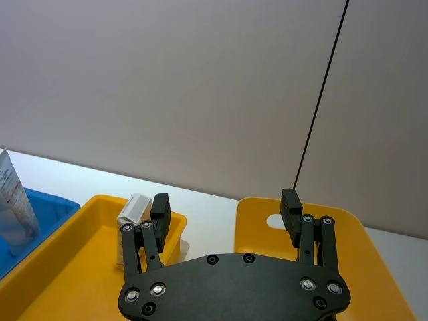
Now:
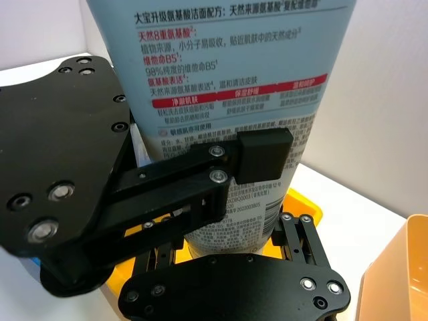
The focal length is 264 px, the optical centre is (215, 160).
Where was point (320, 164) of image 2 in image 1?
[191, 183]
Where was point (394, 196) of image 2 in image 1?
[247, 192]
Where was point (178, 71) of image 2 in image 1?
out of view
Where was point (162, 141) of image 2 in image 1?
out of view
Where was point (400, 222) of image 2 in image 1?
hidden
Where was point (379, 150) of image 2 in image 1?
[225, 161]
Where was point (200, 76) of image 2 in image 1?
out of view
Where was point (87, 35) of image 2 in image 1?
out of view
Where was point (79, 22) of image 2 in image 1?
out of view
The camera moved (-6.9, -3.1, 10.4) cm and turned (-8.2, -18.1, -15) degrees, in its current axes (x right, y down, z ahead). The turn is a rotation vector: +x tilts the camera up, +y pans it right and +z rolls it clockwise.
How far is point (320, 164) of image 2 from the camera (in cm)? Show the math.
In image 1: (191, 183)
Lens distortion: small
Without the rotation = (191, 183) rotated by (8.2, 18.1, 15) degrees = (274, 149)
Disparity in x = 274 - 320 = -46 px
Pixels from centre = 274 - 215 = 59 px
Depth = (focal length * move right - pixels from centre * move ahead) / disparity = (264 * (-6.9) - 59 * 10.4) / (-46) = (-1821.6 - 613.6) / (-46) = -2435.2 / (-46) = 52.9 cm
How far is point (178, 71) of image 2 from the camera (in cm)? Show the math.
In image 1: out of view, so can't triangulate
Estimated depth: about 7.1 cm
